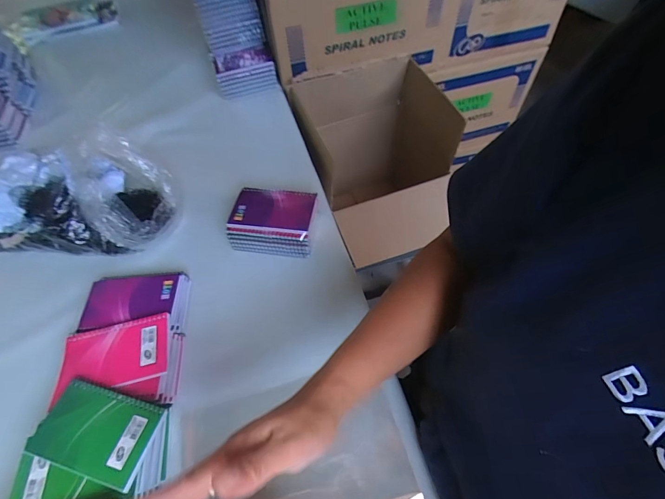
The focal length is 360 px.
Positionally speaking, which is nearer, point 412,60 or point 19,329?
point 19,329

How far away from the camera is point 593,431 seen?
0.617 ft

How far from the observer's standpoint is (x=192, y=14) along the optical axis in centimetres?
77.2

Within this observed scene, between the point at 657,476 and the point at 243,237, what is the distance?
50.9 centimetres

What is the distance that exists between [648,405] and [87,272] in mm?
675

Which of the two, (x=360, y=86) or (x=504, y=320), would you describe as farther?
(x=360, y=86)

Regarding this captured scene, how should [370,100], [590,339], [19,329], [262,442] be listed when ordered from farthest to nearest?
[370,100] → [19,329] → [262,442] → [590,339]

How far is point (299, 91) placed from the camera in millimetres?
826

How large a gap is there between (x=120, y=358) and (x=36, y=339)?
7.87 inches

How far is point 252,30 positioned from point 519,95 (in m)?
0.788

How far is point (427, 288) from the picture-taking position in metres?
0.320

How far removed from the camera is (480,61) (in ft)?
3.071

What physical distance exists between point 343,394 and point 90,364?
1.135 feet

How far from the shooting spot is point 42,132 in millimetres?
845

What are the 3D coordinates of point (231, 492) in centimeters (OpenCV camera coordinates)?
(-5.8, 14.0, 20.6)

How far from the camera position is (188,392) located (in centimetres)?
46.7

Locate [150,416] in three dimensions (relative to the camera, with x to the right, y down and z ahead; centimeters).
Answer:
(-20.4, 18.8, 40.0)

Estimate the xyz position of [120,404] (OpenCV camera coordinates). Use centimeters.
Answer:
(-24.2, 17.7, 40.6)

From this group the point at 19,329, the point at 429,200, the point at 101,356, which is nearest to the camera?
the point at 101,356

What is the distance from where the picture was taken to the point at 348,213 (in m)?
0.779

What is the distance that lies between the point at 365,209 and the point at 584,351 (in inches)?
24.02

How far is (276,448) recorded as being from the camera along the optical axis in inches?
9.19

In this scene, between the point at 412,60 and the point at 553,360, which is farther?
the point at 412,60
